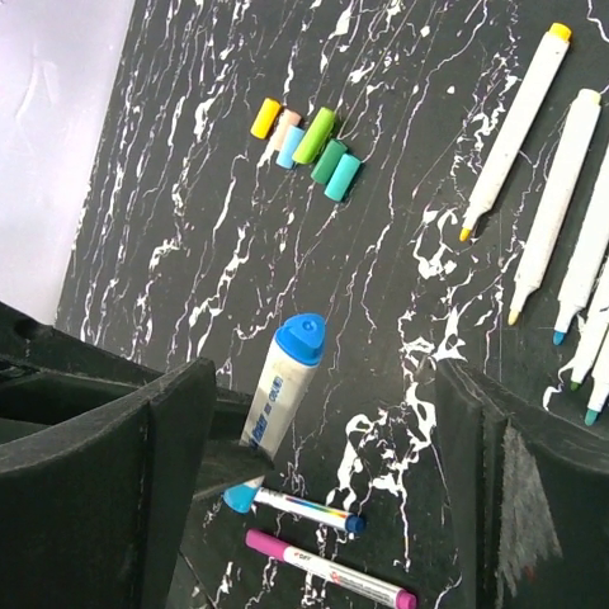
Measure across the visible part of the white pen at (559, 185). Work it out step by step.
Real span ≈ 11.0 cm
Edge pixels: (516, 321), (591, 90)
Apparent span = √((591 - 516)² + (321 - 90)²) = 243 px
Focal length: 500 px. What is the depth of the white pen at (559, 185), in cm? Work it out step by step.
Depth = focal length × real span / apparent span = 500 × 11.0 / 243 = 22.6 cm
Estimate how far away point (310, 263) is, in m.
0.35
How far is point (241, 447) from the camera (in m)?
0.16
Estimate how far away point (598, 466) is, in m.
0.07
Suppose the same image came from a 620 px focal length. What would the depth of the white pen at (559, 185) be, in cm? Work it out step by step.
Depth = focal length × real span / apparent span = 620 × 11.0 / 243 = 28.1 cm
